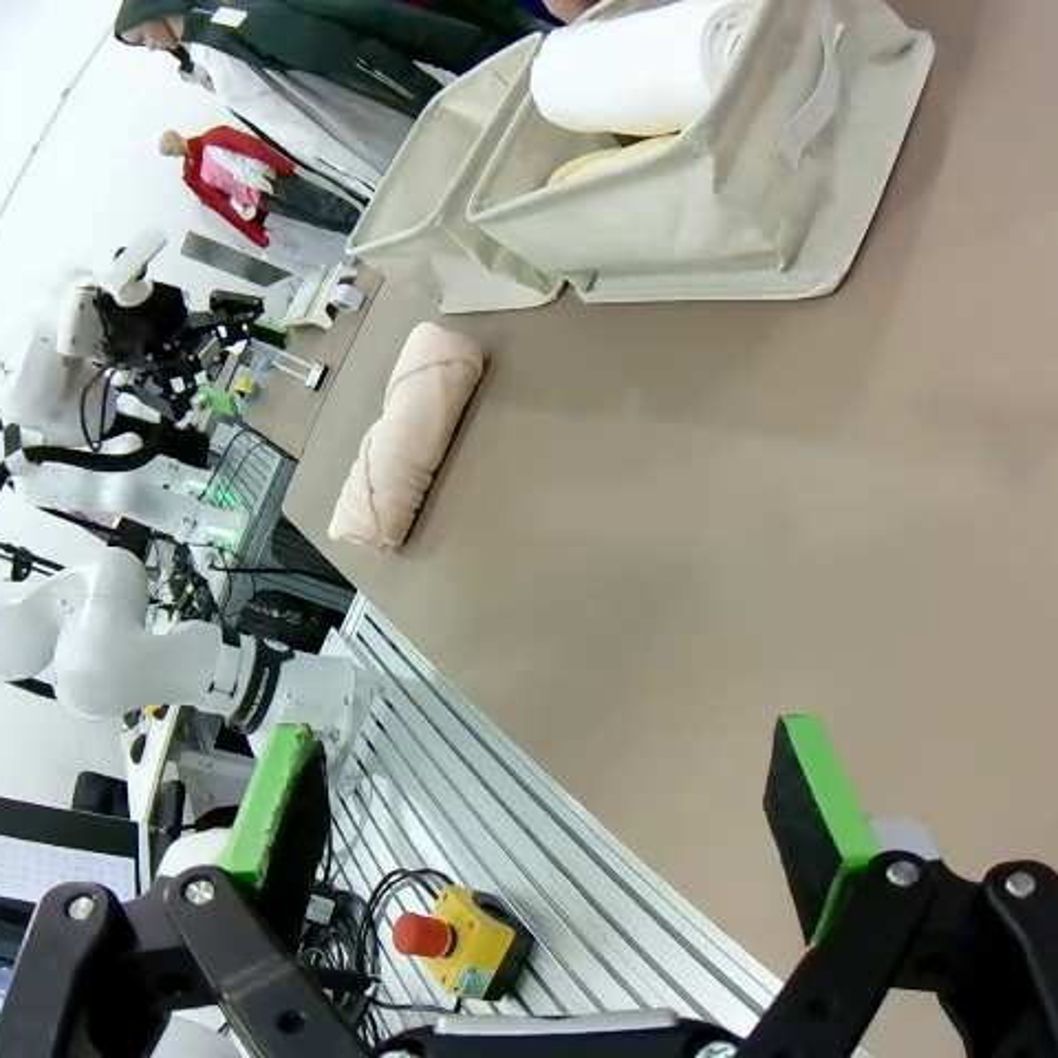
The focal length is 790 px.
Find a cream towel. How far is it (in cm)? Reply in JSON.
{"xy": [408, 430], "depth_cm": 69.4}
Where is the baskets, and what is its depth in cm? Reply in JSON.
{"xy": [684, 199], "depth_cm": 37.4}
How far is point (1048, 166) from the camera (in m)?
0.308
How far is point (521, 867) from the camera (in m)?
0.677
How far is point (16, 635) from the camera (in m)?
0.771
